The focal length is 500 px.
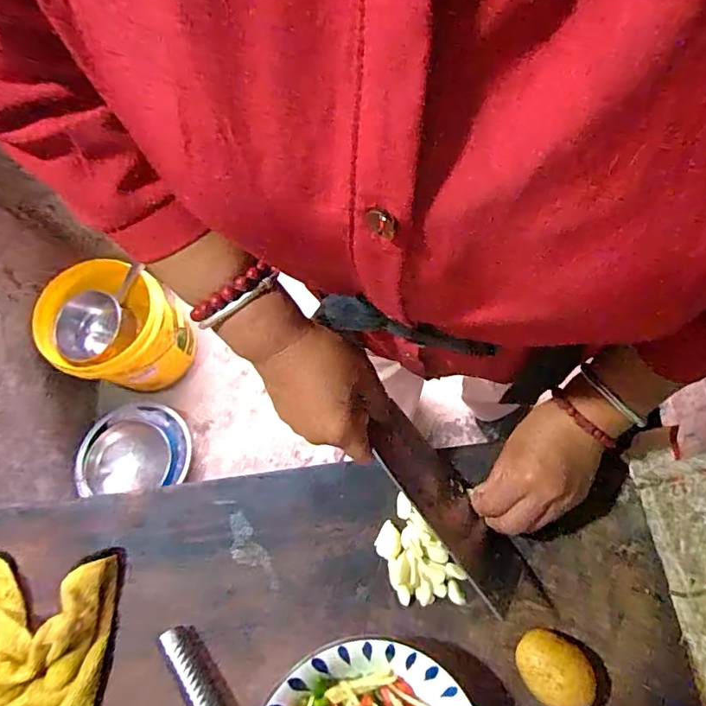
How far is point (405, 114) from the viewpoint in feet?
0.480

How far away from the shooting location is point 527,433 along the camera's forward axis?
410 mm

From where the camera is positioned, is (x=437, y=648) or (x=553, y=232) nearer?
(x=553, y=232)

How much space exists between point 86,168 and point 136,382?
41.30 inches

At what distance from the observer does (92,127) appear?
29.4 cm

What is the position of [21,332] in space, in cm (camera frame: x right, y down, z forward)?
(-68.8, -4.9, 118.0)

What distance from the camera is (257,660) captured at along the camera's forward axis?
0.457m

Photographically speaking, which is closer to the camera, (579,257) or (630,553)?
(579,257)

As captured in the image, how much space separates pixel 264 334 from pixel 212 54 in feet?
0.706

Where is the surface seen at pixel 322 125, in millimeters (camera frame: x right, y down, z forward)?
(-9, -75, 165)

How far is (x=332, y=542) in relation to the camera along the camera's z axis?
0.480 meters

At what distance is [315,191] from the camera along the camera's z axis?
18.4 centimetres

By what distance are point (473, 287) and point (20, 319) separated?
1234 mm

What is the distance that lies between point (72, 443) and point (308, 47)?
1.301 meters

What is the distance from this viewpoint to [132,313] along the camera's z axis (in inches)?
49.33

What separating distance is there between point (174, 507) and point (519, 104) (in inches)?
18.85

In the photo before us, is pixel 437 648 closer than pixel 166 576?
Yes

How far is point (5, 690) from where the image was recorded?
46.3 centimetres

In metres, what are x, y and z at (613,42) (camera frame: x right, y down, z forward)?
(0.067, -0.080, 0.119)

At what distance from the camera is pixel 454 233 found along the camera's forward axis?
0.175m

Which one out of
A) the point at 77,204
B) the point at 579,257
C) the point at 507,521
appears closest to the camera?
the point at 579,257

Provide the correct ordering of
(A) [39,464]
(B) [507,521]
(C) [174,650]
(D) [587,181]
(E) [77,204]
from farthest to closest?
(A) [39,464], (C) [174,650], (B) [507,521], (E) [77,204], (D) [587,181]

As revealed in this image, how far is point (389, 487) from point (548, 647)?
0.607 ft
